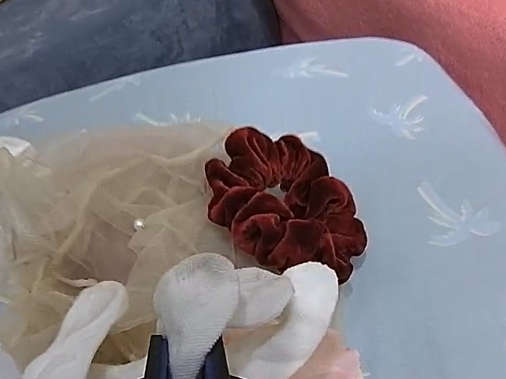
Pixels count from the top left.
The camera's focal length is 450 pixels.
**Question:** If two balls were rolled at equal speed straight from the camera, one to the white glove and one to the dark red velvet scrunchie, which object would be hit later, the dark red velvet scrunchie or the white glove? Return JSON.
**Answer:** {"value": "the dark red velvet scrunchie"}

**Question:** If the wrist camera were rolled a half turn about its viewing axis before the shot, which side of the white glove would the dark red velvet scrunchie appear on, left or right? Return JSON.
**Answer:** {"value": "left"}

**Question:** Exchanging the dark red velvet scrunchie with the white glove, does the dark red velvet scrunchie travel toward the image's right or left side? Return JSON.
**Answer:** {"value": "left"}

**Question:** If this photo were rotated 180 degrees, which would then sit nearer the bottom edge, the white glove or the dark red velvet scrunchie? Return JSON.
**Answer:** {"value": "the dark red velvet scrunchie"}

